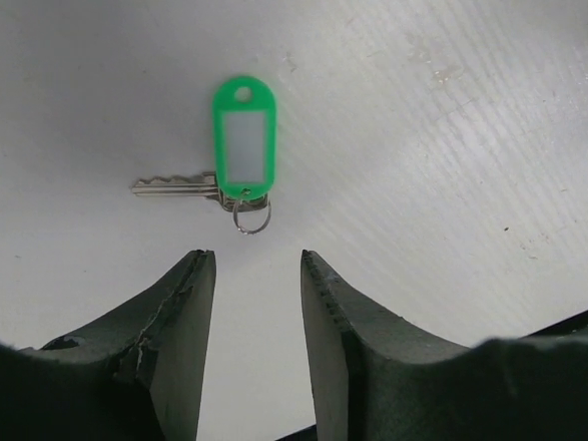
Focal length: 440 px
Operator: left or right: which way must the key seen at [175, 186] be moved to line up with the gripper?
Robot: Right.
Operator: Is the bright green plastic tag seen at [243, 140] offset from the gripper's forward axis by at most 0.0098 m? Yes or no?
Robot: No.
